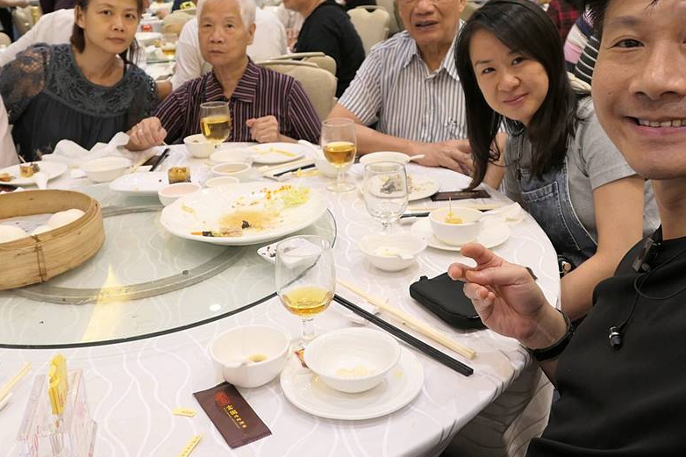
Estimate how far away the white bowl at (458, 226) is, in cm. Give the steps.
Opposite edges: (430, 225), (482, 225)
Real size ≈ 9.4 cm
Apparent size = 482 - 430 = 52 px
Focal length ≈ 700 px
Depth = focal length · real size / apparent size = 700 · 9.4 / 52 = 126.5 cm
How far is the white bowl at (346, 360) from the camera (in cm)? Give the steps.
Opposite edges: (303, 357), (399, 357)
Real size ≈ 11.6 cm
Apparent size = 399 - 303 = 96 px
Depth = focal length · real size / apparent size = 700 · 11.6 / 96 = 84.6 cm
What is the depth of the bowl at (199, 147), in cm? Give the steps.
Opposite edges: (184, 144), (215, 144)
Real size ≈ 8.4 cm
Apparent size = 215 - 184 = 31 px
Depth = focal length · real size / apparent size = 700 · 8.4 / 31 = 189.7 cm
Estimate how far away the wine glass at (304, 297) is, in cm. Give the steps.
Opposite edges: (300, 235), (306, 345)
Real size ≈ 14.4 cm
Apparent size = √((306 - 300)² + (345 - 235)²) = 110 px
Depth = focal length · real size / apparent size = 700 · 14.4 / 110 = 91.6 cm
